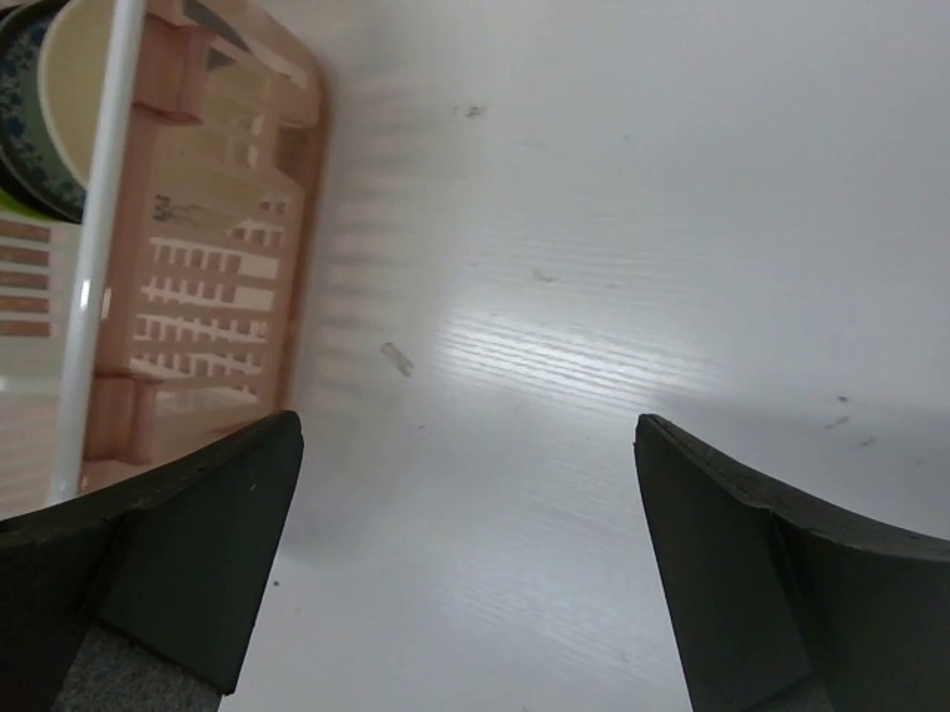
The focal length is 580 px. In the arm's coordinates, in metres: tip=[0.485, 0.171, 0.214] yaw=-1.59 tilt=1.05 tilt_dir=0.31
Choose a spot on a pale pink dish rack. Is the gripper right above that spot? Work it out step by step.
Pale pink dish rack: at (218, 186)
Going straight down, the gripper lands at: (648, 416)
Gap right in the image ≈ -0.225 m
Gap up in the image ≈ 0.134 m
Image right, in the arm's axes = (cos(yaw), sin(yaw)) = (cos(-1.59), sin(-1.59)) = (-0.019, -1.000)
Image up, in the arm's axes = (-sin(yaw), cos(yaw)) = (1.000, -0.019)
Move = gap right × image right + gap up × image up = -0.225 × (-0.019, -1.000) + 0.134 × (1.000, -0.019) = (0.138, 0.222) m
New position = tip + move = (0.485, 0.171) + (0.138, 0.222) = (0.623, 0.393) m
Length of the move = √(0.138² + 0.222²) = 0.261 m
Lined up (within 0.02 m)? 0.261 ≥ 0.02, so no
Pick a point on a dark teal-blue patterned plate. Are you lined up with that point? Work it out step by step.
Dark teal-blue patterned plate: at (27, 149)
Going straight down, the gripper lands at: (648, 416)
Gap right in the image ≈ -0.359 m
Gap up in the image ≈ 0.168 m
Image right, in the arm's axes = (cos(yaw), sin(yaw)) = (cos(-1.59), sin(-1.59)) = (-0.019, -1.000)
Image up, in the arm's axes = (-sin(yaw), cos(yaw)) = (1.000, -0.019)
Move = gap right × image right + gap up × image up = -0.359 × (-0.019, -1.000) + 0.168 × (1.000, -0.019) = (0.175, 0.356) m
New position = tip + move = (0.485, 0.171) + (0.175, 0.356) = (0.660, 0.527) m
Length of the move = √(0.175² + 0.356²) = 0.397 m
Lined up (within 0.02 m)? 0.397 ≥ 0.02, so no
